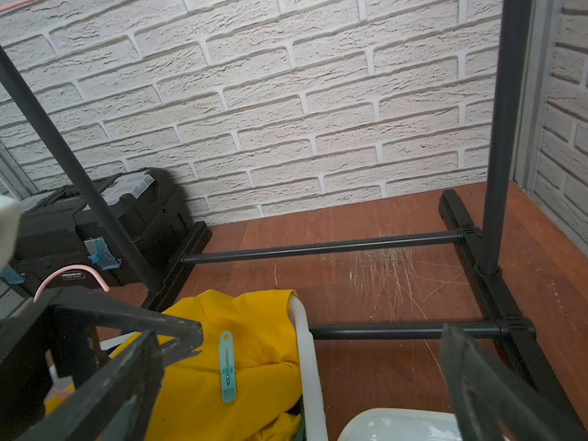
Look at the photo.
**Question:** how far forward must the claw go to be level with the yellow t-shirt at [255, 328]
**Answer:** 16 cm in the pointing direction.

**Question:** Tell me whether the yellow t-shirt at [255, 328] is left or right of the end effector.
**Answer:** That's left.

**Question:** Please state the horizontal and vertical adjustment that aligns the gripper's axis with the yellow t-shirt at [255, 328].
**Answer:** Move the gripper 6 cm to the left and 20 cm down.

